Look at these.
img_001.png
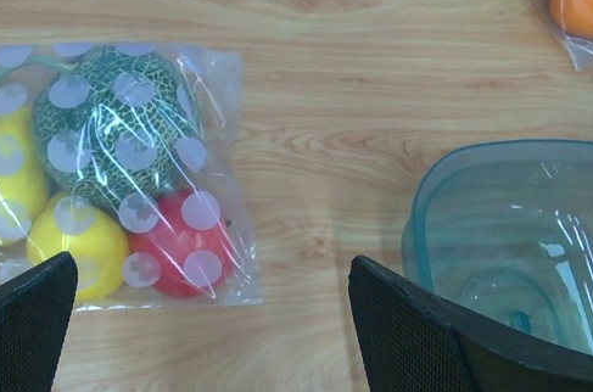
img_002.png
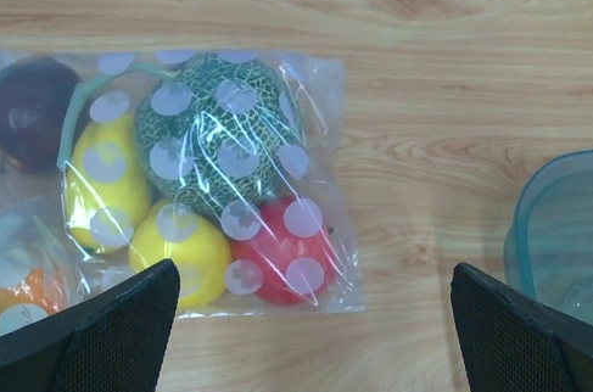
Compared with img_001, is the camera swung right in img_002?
no
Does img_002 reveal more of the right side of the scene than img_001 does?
no
